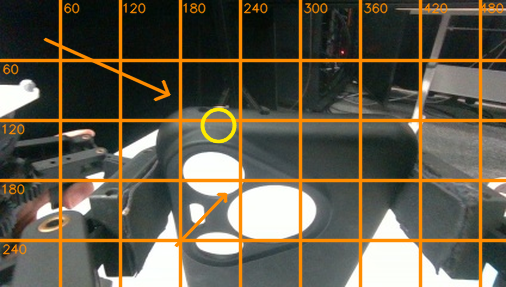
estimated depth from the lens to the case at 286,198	0.08 meters
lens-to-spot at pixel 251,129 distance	0.07 meters
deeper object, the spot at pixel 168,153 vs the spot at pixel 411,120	The spot at pixel 411,120
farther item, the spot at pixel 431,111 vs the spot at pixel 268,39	The spot at pixel 431,111
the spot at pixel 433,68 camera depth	1.34 meters
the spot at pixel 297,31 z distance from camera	1.36 meters
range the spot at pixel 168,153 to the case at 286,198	0.04 meters
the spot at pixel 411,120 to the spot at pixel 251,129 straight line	1.80 meters
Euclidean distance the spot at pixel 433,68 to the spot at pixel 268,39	0.89 meters
